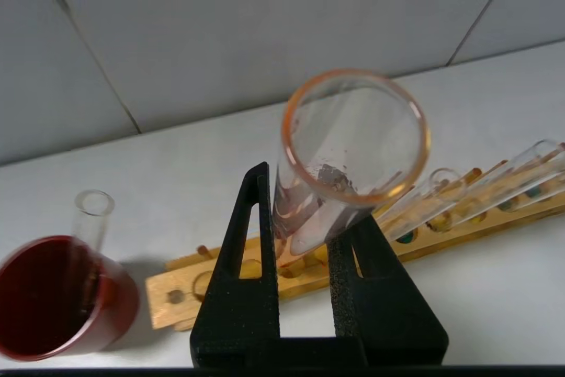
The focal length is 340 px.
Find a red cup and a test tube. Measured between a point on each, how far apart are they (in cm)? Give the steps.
Red cup: at (35, 328), depth ≈ 25.3 cm
Test tube: at (533, 168), depth ≈ 27.1 cm
Offset in the image plane ≈ 41.0 cm
Depth offset = 27.1 − 25.3 = 1.8 cm
Total distance = √(offset in the image plane² + depth offset²) = √(41.0² + 1.8²) = 41.0 cm
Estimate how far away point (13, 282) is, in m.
0.242
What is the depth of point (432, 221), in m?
0.254
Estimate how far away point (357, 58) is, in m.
0.377
